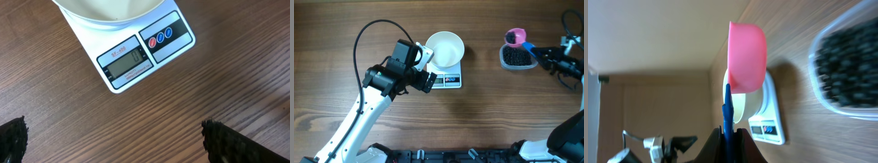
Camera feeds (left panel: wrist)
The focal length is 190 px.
Counting only the direction the gripper points, the scale at (125,73) is ahead of the jaw tips by 7 inches.
